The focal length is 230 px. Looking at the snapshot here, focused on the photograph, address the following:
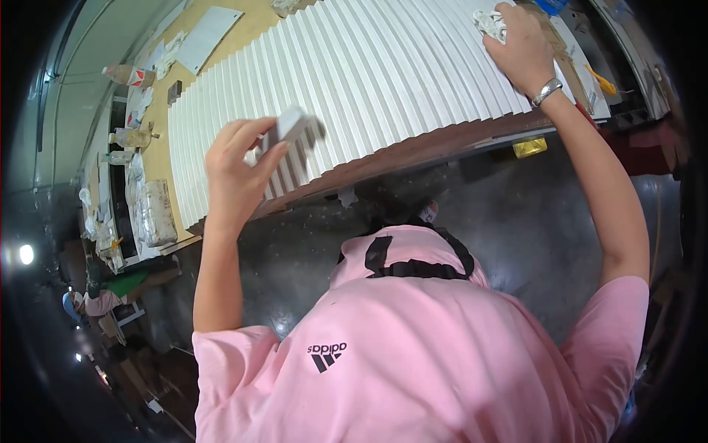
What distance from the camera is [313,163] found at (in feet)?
0.906

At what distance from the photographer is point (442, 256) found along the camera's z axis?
13.95 inches

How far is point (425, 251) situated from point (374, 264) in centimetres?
8.8

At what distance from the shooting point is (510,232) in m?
1.161

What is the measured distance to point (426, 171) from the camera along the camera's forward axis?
1.245 m

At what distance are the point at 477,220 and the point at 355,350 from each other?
4.183 feet

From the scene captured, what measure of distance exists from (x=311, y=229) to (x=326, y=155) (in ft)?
3.966

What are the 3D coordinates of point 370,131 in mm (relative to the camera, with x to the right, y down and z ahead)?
(21, -98, 253)

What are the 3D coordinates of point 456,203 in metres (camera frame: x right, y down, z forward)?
(0.612, -0.071, 1.232)

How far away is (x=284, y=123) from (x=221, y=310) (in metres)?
0.263

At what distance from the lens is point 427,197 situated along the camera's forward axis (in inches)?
49.59

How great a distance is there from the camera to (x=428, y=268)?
0.322 meters

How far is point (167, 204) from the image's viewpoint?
588mm

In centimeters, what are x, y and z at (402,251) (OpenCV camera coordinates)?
(8.2, 5.8, 36.5)

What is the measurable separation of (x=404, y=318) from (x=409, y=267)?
0.440 ft

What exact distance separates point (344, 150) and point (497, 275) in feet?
4.640

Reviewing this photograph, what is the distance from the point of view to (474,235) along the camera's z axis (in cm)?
122.7

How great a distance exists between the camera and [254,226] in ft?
4.986
